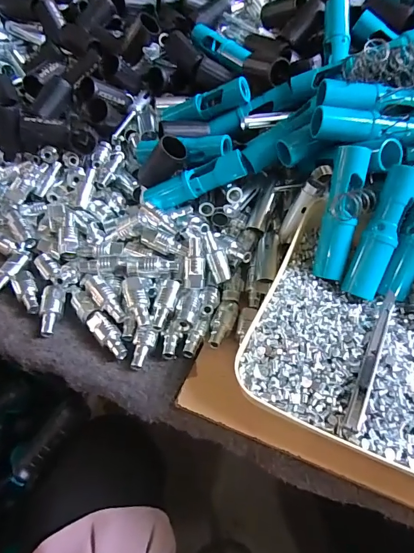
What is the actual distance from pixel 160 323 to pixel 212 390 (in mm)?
77

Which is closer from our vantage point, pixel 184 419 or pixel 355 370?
pixel 355 370

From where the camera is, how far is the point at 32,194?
0.496m

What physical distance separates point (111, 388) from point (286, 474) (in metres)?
0.168

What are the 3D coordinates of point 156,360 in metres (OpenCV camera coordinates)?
(-0.047, 0.079, 0.362)

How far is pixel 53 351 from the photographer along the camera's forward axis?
37.0 centimetres

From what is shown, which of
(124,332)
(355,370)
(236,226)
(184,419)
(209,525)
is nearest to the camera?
(355,370)

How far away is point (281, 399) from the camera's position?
0.292m

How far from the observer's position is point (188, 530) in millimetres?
754

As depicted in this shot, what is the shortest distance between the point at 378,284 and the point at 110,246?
27.1 cm

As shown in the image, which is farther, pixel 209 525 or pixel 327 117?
pixel 209 525

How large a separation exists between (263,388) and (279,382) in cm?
1.3

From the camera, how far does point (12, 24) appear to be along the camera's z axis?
1.992 feet

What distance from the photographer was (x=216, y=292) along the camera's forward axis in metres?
0.393

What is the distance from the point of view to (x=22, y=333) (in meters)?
0.381

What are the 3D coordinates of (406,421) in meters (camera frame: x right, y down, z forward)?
(0.148, 0.107, 0.284)

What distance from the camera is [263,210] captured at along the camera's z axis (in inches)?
17.23

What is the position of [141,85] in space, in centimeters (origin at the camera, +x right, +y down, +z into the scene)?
(-9.6, -28.0, 56.2)

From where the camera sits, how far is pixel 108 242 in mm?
419

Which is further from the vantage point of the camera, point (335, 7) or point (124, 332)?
point (335, 7)

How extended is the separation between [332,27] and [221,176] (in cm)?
24.3

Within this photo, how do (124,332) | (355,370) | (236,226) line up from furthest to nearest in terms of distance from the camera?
(236,226) > (124,332) > (355,370)

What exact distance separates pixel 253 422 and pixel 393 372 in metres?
0.120
